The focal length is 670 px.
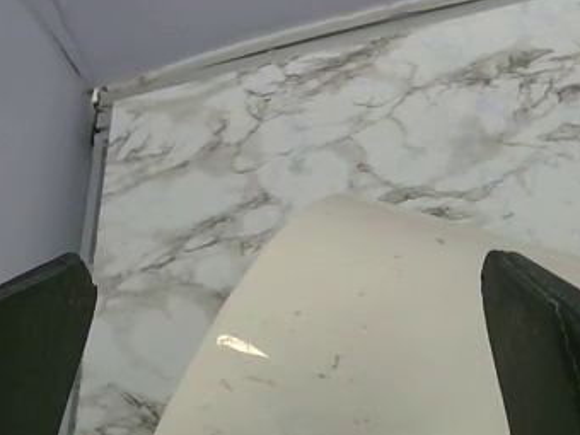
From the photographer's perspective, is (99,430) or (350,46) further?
(350,46)

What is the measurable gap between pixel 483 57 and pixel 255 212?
0.253 metres

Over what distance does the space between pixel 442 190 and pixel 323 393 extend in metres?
0.345

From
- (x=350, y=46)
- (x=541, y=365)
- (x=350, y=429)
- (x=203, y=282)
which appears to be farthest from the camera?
(x=350, y=46)

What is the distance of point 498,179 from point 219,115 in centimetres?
27.8

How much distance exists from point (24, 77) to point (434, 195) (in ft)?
1.273

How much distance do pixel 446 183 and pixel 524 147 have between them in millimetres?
71

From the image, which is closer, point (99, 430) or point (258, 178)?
point (99, 430)

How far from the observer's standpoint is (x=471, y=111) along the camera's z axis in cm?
57.3

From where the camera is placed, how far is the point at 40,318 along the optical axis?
4.85 inches

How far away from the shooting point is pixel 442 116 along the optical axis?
1.900 feet

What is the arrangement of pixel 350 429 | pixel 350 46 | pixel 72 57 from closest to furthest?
pixel 350 429 → pixel 350 46 → pixel 72 57

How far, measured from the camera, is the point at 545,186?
0.516m

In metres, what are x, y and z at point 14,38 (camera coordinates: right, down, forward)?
(-0.254, -0.166, 0.618)

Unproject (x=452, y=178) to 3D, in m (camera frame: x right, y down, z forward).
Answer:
(0.134, -0.032, 0.543)

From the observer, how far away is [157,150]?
2.144 feet

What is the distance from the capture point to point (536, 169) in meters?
0.525

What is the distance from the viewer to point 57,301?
0.131 meters

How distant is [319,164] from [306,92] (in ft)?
0.294

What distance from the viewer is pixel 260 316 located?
0.800 ft

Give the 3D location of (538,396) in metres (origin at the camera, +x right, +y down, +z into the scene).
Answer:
(0.043, 0.031, 0.116)

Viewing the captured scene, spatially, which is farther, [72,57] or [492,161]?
[72,57]

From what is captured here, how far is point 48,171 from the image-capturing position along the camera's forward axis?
632mm
